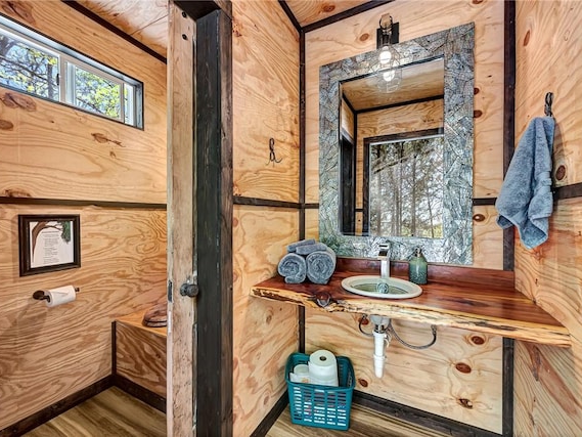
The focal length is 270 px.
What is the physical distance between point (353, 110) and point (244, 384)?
1632mm

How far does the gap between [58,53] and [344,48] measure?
1816 millimetres

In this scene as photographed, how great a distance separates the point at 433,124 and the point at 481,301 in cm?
92

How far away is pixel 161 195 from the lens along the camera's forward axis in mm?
2279

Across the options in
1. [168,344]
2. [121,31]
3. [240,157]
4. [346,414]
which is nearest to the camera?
[168,344]

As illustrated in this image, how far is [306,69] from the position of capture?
1.81 metres

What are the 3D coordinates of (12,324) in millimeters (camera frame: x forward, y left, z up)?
(1450, 1534, -586)

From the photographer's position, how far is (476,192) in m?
1.45

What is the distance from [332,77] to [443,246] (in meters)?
1.18

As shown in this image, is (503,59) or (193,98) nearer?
(193,98)

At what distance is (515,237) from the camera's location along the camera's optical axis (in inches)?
54.3

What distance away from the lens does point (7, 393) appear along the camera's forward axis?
1423 millimetres

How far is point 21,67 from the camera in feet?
4.98

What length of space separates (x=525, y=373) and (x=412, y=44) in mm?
1711

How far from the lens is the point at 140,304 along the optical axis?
2.12 m

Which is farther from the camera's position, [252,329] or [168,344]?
[252,329]

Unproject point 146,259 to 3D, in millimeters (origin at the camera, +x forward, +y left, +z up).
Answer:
(2164, 1165, -330)

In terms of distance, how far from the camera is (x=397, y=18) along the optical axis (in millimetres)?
1590

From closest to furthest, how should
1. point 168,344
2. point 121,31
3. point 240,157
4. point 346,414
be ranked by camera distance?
1. point 168,344
2. point 240,157
3. point 346,414
4. point 121,31

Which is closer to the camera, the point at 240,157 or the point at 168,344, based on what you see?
the point at 168,344

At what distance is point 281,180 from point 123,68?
1555 millimetres

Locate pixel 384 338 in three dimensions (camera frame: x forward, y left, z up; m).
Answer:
(1.39, -0.46, -0.60)

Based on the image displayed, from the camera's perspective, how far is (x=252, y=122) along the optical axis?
1324 millimetres
